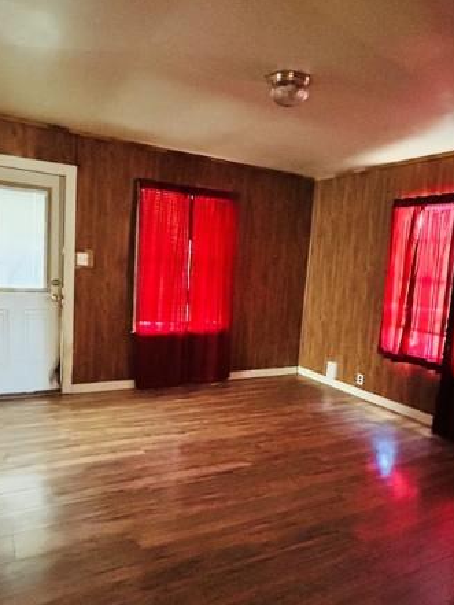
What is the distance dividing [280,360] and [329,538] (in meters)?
3.42

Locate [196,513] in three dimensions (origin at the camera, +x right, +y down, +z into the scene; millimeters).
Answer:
(-168, 1153, 2337)

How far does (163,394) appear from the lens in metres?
4.44

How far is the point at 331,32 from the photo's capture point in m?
2.09

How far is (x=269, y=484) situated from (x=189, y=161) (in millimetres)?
3316

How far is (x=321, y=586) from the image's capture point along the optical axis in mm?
1862

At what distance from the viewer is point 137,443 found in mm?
3189

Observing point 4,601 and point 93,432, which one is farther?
point 93,432

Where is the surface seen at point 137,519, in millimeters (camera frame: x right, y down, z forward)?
(-472, 1143, 2245)

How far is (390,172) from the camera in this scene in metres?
4.56

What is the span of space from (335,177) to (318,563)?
14.1 ft

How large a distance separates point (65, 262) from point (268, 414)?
236 cm

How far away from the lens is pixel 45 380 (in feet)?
13.8

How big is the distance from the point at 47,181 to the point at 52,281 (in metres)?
0.91

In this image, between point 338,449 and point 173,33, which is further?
point 338,449

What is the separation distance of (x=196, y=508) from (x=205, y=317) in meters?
2.61

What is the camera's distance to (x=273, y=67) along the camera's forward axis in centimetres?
248

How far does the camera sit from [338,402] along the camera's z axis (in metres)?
4.58

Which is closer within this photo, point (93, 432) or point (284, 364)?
point (93, 432)

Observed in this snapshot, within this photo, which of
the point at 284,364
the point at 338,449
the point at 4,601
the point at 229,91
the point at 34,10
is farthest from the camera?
the point at 284,364

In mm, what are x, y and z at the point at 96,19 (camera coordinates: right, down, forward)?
(-602, -1289, 2054)

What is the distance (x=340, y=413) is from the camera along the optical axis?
13.9ft

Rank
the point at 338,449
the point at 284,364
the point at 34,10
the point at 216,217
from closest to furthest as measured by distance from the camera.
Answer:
1. the point at 34,10
2. the point at 338,449
3. the point at 216,217
4. the point at 284,364
